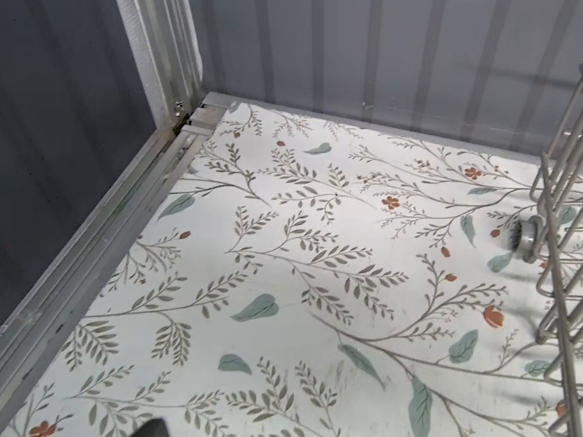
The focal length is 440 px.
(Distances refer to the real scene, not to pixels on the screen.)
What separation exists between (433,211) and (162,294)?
22.2cm

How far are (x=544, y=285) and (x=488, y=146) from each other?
0.612 feet

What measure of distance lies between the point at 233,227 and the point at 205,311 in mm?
71

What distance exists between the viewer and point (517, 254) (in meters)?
0.339

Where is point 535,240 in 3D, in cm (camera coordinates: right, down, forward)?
(18.7, 1.6, 30.7)

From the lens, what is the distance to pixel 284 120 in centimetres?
46.0

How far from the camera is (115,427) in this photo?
29.3 centimetres

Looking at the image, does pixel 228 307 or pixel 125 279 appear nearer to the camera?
pixel 228 307

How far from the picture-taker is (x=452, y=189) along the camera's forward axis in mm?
389

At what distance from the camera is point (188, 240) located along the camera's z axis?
37.3cm

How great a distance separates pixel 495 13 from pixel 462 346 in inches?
10.77

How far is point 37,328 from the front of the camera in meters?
0.368

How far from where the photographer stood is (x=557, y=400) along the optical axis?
0.269 m

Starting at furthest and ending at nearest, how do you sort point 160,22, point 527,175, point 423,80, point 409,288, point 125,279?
point 160,22 > point 423,80 > point 527,175 > point 125,279 > point 409,288

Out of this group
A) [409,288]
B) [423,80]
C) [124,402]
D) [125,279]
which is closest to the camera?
[124,402]

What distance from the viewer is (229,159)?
0.429m

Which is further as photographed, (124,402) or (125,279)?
(125,279)

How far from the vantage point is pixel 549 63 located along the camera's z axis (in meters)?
0.369

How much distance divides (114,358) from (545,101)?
0.419 m

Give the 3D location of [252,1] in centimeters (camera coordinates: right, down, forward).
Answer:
(-3.5, -20.2, 44.3)

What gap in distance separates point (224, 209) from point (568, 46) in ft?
1.110

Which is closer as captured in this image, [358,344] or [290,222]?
[358,344]

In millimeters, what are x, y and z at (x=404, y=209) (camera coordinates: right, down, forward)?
(101, -8, 378)
